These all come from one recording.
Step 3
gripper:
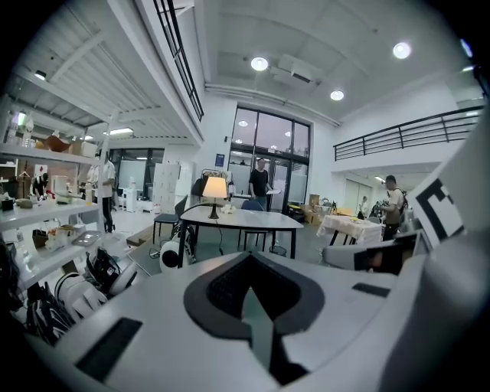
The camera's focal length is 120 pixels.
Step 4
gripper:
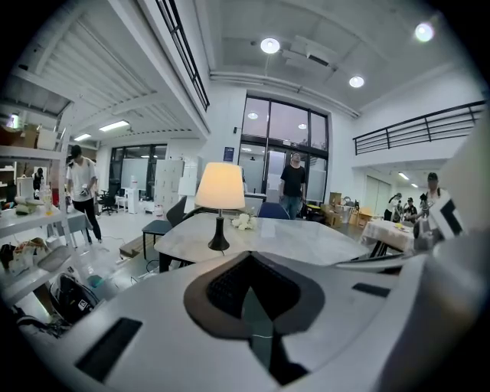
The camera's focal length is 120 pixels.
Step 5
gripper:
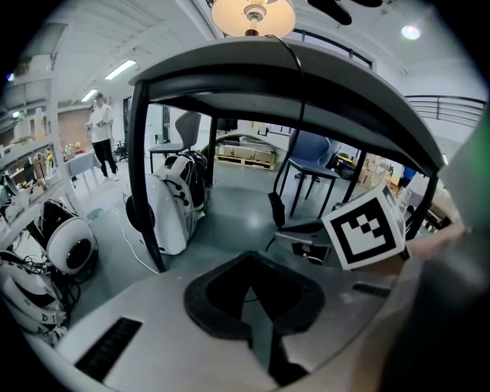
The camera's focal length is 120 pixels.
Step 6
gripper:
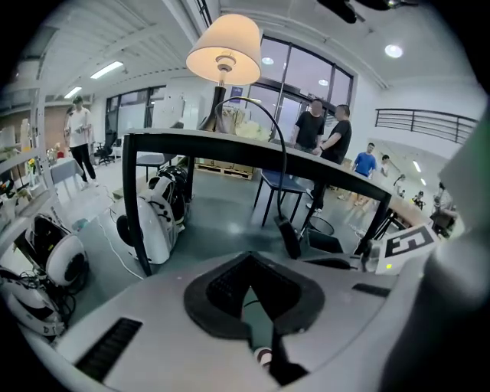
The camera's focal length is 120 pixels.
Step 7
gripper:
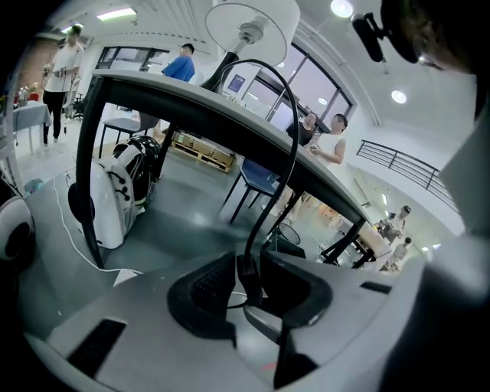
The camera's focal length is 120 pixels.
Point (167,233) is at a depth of 2.1 feet.
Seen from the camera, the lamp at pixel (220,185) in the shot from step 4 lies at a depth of 1.4 feet.
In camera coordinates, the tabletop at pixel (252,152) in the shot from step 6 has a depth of 0.9 feet.
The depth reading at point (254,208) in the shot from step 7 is 5.1 feet.
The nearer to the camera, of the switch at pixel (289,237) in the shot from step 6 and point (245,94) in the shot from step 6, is the switch at pixel (289,237) in the shot from step 6.
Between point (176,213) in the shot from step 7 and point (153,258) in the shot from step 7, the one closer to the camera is point (153,258) in the shot from step 7.
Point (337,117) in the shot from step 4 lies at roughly 12.1 feet from the camera.
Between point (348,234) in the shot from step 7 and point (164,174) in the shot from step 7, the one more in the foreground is point (348,234) in the shot from step 7.
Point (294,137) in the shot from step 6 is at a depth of 6.1 feet.
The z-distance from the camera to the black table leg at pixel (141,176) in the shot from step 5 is 0.8 feet.
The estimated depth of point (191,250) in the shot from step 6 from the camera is 2.3 feet.
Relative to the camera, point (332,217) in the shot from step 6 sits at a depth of 5.2 feet.
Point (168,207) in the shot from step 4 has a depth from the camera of 10.2 feet.
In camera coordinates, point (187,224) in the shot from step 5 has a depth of 1.8 feet.
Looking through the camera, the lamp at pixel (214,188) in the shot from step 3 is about 3.1 feet away.
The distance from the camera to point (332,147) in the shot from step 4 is 12.5 feet.
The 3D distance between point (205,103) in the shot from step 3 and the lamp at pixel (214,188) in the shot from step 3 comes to 15.9 feet.
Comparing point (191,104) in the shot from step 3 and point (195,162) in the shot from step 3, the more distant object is point (195,162) in the shot from step 3.
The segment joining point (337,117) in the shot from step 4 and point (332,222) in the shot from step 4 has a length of 14.5 feet.
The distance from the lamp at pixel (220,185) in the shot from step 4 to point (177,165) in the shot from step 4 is 11.2 feet.
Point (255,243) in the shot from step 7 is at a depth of 3.3 feet.
